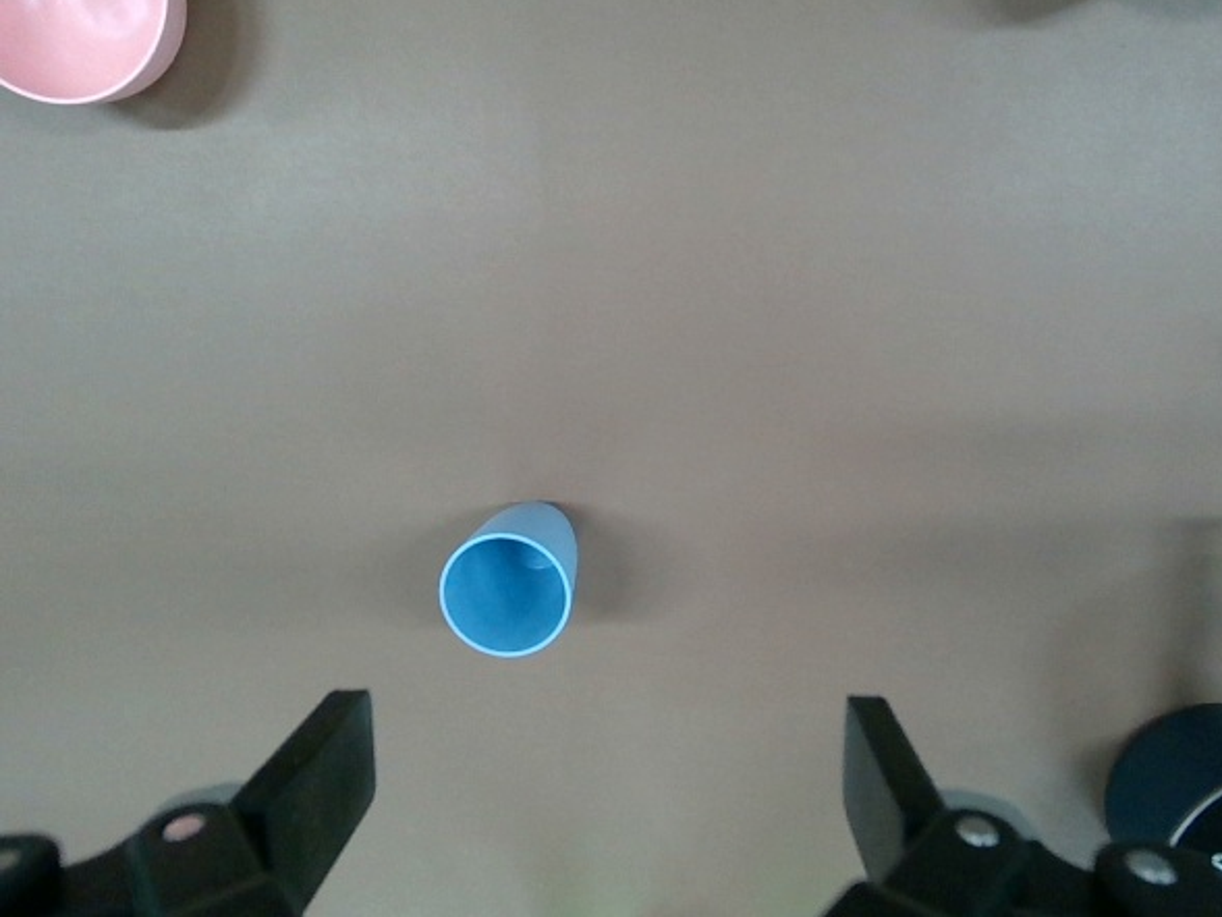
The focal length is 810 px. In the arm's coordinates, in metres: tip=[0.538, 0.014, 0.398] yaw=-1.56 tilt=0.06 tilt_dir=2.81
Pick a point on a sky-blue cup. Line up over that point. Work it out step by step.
Sky-blue cup: pixel (509, 579)
Where the gripper would land: (660, 407)
Offset right in the image ≈ -0.103 m
Offset up in the image ≈ -0.113 m
Image right, in the arm's axes = (cos(yaw), sin(yaw)) = (cos(-1.56), sin(-1.56)) = (0.011, -1.000)
Image up, in the arm's axes = (-sin(yaw), cos(yaw)) = (1.000, 0.011)
Move = offset right * image right + offset up * image up = -0.103 * (0.011, -1.000) + (-0.113) * (1.000, 0.011) = (-0.114, 0.102) m
New position = tip + move = (0.538, 0.014) + (-0.114, 0.102) = (0.424, 0.116) m
Distance to move = sqrt((-0.114)^2 + 0.102^2) = 0.153 m
Already lined up (within 0.02 m)? 0.153 >= 0.02, so no
